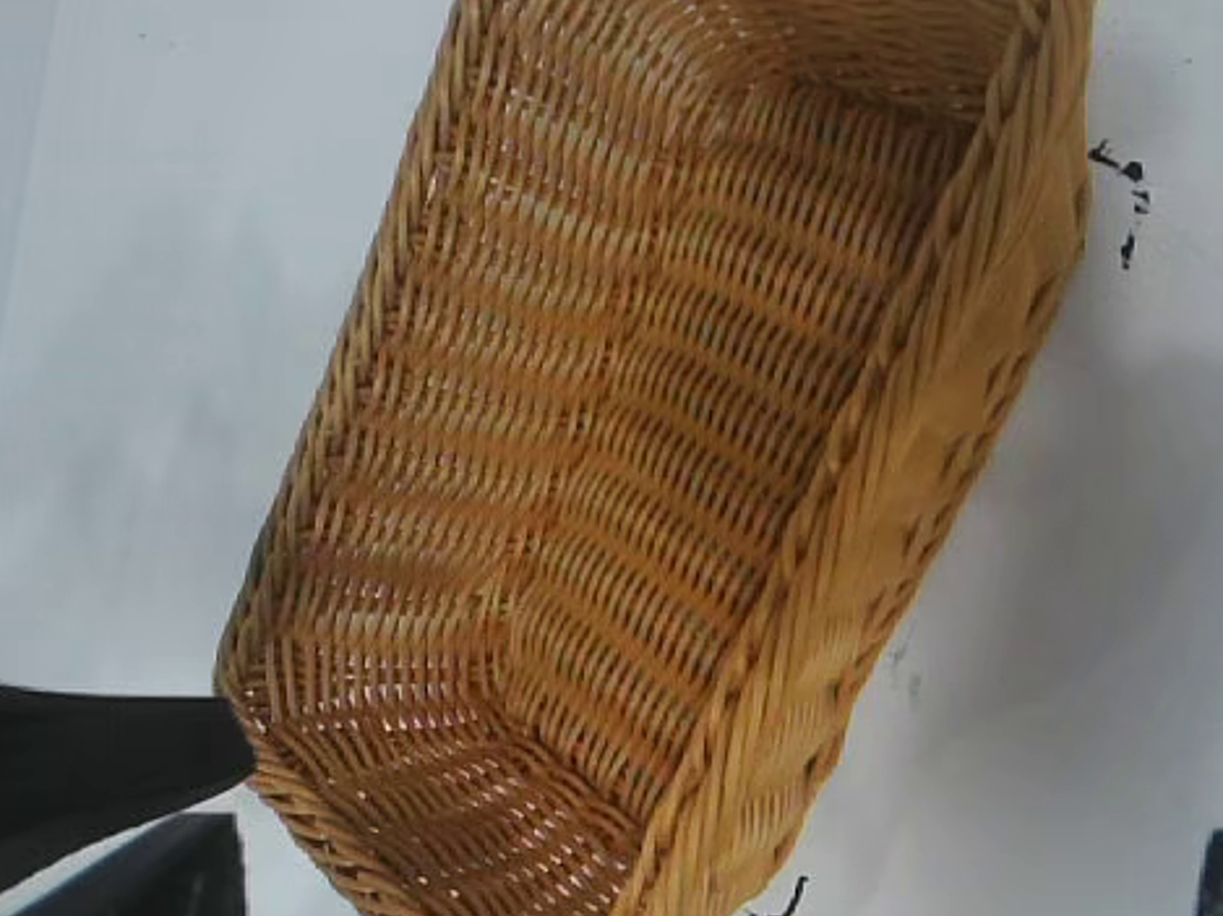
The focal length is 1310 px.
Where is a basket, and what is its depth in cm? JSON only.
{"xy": [731, 233], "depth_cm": 38.2}
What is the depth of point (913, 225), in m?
0.342
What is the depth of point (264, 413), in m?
0.530
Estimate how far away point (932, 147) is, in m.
0.343
